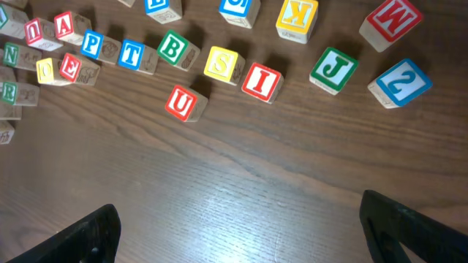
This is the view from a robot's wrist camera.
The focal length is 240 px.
left or right from the fingertips to the yellow block at (221, 61):
left
required vertical TCP shift to the yellow block at (221, 61), wrist frame:
1.4 inches up
the yellow block at (221, 61) forward separation from fingertips along the tool axis:
6.8 inches
